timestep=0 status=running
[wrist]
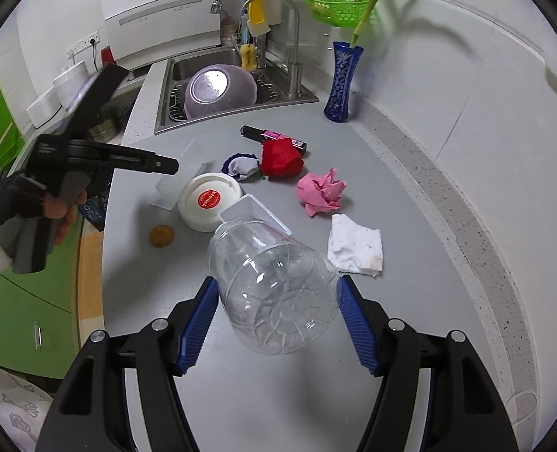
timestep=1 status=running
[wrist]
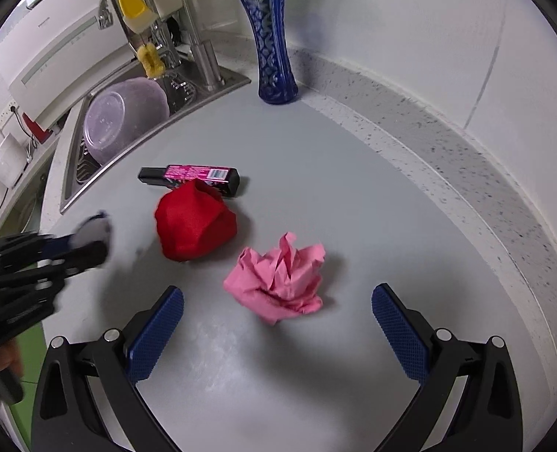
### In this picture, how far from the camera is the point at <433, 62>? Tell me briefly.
Depth: 127 millimetres.

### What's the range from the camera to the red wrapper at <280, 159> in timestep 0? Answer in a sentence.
I'd estimate 314 millimetres.

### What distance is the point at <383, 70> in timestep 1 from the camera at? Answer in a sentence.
It's about 184 millimetres away.

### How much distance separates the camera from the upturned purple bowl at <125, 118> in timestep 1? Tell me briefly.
Roughly 286 millimetres from the viewpoint.

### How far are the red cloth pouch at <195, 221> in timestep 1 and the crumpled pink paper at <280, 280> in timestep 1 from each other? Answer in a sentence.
They're about 74 millimetres apart.

